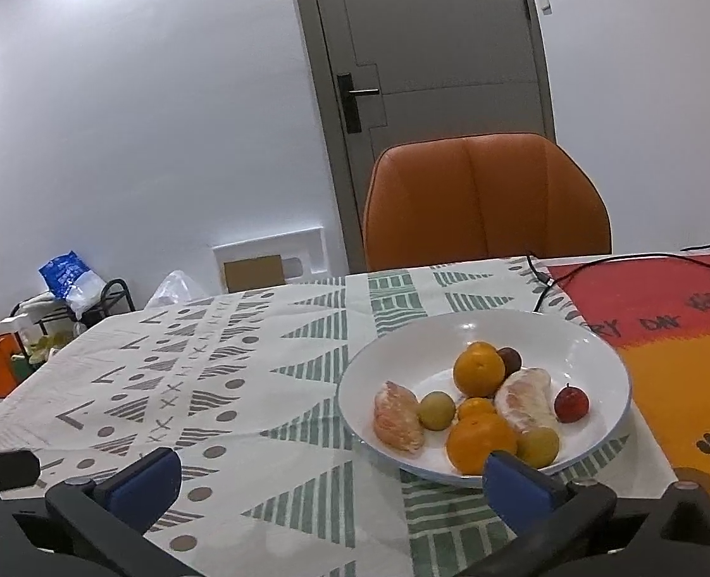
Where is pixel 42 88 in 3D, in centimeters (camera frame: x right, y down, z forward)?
(-136.1, -94.2, 163.6)

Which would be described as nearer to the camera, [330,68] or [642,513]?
[642,513]

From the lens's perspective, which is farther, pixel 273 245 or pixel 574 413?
pixel 273 245

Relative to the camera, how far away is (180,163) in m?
1.764

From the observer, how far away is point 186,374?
44.6cm

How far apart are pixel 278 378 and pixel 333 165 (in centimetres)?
144.6

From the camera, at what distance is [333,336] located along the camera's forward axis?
1.574 ft

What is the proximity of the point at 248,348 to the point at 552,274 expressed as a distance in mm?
377

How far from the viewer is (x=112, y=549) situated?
5.7cm

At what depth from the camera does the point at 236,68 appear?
5.351 ft

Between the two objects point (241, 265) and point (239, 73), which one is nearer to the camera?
point (239, 73)

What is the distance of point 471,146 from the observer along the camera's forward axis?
34.98 inches

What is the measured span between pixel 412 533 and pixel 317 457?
0.097m

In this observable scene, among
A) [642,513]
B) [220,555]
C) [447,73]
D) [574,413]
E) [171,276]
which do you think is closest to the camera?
[642,513]

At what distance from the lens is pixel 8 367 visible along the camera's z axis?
196.0 centimetres

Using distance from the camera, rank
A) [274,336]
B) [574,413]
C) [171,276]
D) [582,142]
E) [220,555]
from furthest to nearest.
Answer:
1. [171,276]
2. [582,142]
3. [274,336]
4. [574,413]
5. [220,555]

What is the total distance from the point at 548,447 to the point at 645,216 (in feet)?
3.754

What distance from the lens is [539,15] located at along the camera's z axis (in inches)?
58.00

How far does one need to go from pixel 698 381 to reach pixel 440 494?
0.246 meters

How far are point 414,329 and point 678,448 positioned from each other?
0.233 meters

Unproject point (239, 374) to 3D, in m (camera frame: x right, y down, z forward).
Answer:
(-0.109, 0.080, 0.433)

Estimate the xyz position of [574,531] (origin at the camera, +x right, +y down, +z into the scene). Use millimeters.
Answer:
(38, 40, 66)

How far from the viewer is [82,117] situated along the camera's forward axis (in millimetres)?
1694
